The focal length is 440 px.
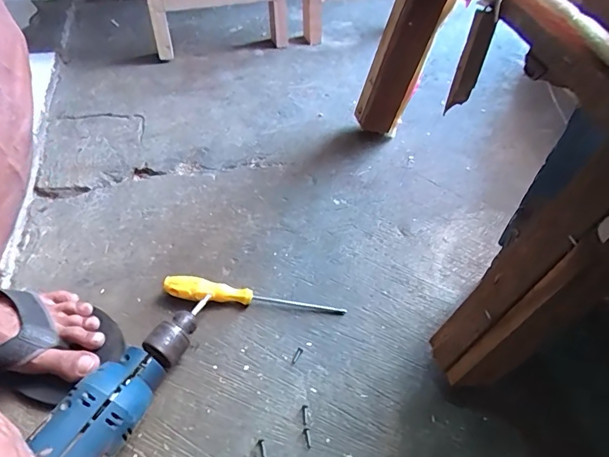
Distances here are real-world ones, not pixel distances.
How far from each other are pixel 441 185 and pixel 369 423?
40.4cm

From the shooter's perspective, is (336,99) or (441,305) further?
(336,99)

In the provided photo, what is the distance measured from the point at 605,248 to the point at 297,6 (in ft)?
3.31

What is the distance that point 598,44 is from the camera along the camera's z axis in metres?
0.33

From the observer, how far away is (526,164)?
74.2 centimetres

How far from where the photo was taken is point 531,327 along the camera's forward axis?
14.97 inches

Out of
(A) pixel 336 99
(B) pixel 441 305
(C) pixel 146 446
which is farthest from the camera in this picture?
(A) pixel 336 99

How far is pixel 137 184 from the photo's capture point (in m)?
0.68

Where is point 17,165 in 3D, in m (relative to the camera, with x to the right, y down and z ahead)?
(-0.210, -0.046, 0.318)

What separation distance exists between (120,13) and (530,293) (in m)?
1.11

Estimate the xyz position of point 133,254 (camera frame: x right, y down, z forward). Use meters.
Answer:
(-0.232, 0.036, 0.593)

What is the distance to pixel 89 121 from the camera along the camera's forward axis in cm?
78.6

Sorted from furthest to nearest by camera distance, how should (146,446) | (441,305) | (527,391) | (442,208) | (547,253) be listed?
(442,208) > (441,305) > (527,391) > (146,446) > (547,253)

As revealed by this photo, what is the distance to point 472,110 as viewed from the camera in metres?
0.87

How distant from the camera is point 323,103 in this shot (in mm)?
841

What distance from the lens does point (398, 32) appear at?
2.128 ft

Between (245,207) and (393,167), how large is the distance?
261 millimetres

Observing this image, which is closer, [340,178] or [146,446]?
[146,446]

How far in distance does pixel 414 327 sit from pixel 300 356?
14.5cm

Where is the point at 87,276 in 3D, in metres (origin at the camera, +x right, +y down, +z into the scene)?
(-0.283, 0.062, 0.567)

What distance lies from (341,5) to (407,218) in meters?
0.64

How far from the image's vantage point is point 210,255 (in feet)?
1.95

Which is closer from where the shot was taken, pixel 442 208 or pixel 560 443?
pixel 560 443
